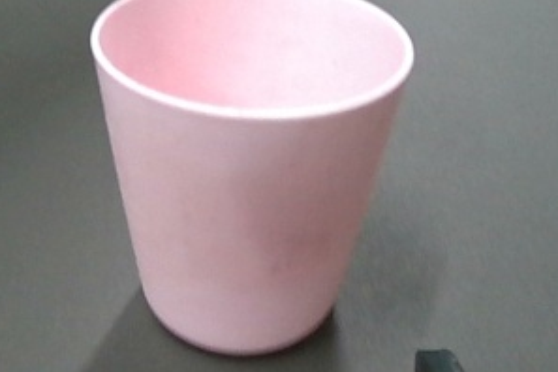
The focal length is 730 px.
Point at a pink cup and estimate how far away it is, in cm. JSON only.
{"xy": [250, 85], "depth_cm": 21.1}
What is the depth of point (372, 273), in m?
0.223
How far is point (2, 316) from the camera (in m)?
0.201
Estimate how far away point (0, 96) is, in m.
0.304
